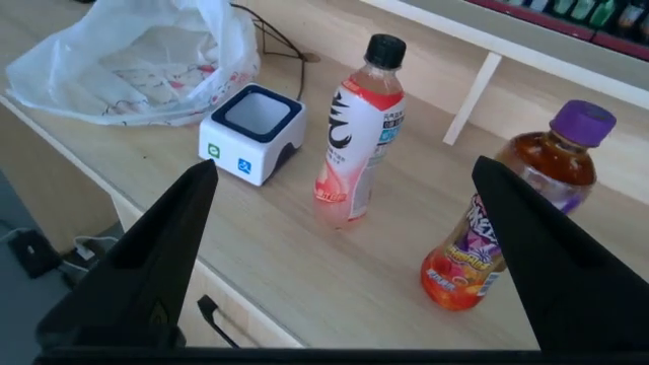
Need depth of the bag near <132, 56> from the camera. Report lengths in cm. Tell me briefly.
It's about 58.0 cm away.

What is the Euclidean distance between the bag near <132, 56> and the spot at <345, 28>, in cm? Tell me briefly.
Looks like 39.4 cm.

Estimate depth: the spot at <199, 324>. Report lengths in cm. Tell me briefly.
It's about 47.1 cm away.

Could you estimate how far the spot at <478, 318> is from the camera, in cm? Tell me briefly.
The camera is 33.5 cm from the spot at <478, 318>.

quick check: the spot at <298, 164> or the spot at <166, 217> closer to cam? Tell me briefly.
Pretty sure it's the spot at <166, 217>.

